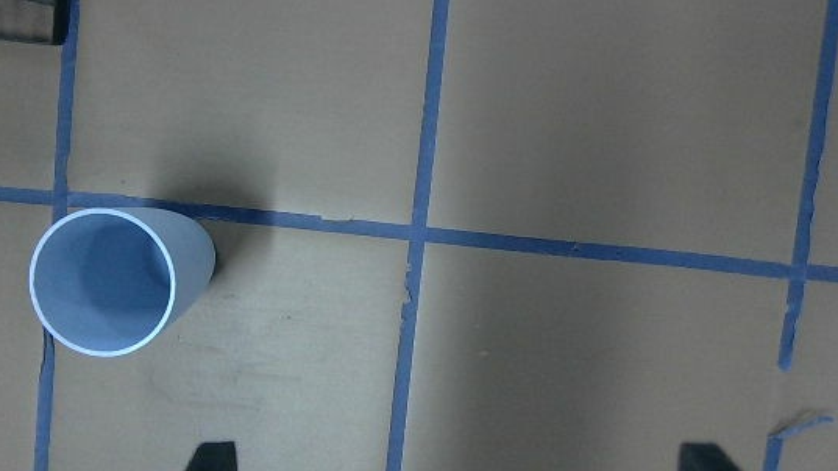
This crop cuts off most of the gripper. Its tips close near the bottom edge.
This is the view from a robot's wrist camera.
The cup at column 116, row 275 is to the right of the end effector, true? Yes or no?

no

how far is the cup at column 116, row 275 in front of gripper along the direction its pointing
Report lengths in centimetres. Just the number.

29.2

